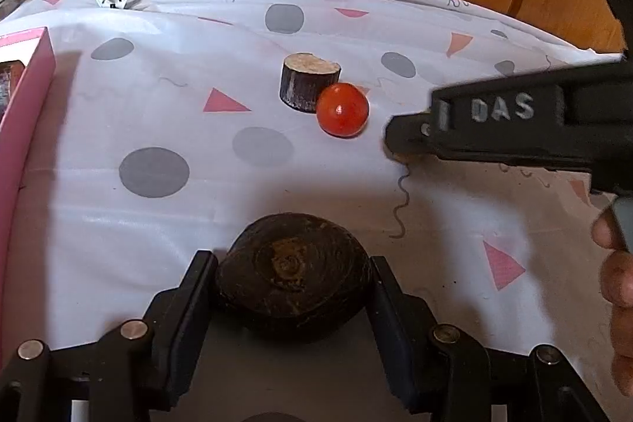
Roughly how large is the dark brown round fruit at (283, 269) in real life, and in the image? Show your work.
Actual span ≈ 4.4 cm
Edge pixels: (236, 238), (353, 316)
Span in the image = √((353 - 236)² + (316 - 238)²) = 141 px
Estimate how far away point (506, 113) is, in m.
0.075
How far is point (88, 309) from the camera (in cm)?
9.8
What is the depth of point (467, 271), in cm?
13.9
